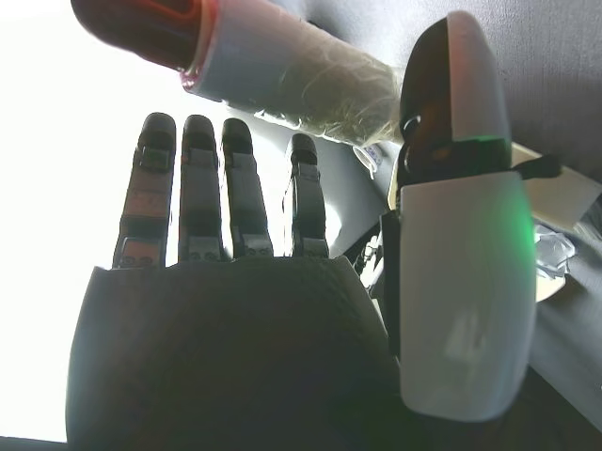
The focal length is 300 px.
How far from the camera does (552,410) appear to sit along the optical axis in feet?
1.917

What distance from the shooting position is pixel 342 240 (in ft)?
2.413

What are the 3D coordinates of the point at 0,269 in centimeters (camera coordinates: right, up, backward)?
(-50.7, -4.6, -47.2)

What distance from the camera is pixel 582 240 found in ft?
0.537

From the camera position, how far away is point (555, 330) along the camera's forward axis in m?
0.321

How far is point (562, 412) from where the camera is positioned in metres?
0.571

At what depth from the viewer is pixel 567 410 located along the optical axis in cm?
56.9

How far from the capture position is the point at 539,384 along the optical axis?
622 millimetres

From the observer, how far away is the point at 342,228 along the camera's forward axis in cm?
71.9

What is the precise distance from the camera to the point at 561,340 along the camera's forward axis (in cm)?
33.3
